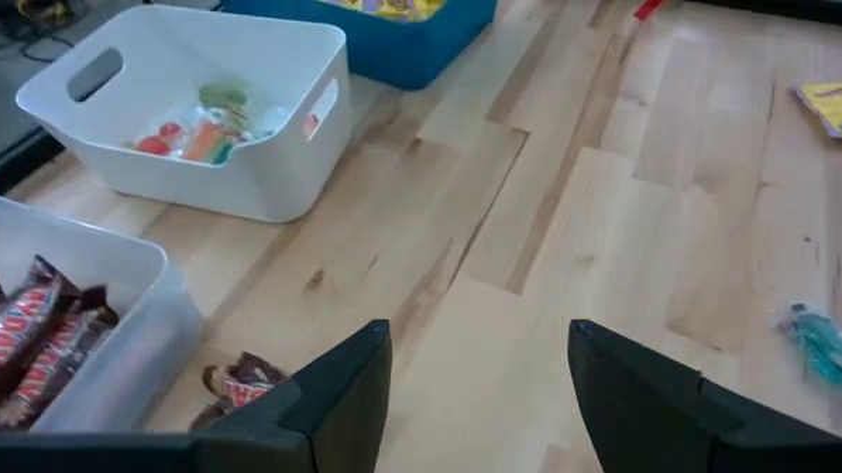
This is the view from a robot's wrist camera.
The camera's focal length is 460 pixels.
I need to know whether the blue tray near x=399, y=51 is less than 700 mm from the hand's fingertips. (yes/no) yes
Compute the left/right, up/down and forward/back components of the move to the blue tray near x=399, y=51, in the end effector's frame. left by 46 mm, up by 89 mm, forward by 330 mm
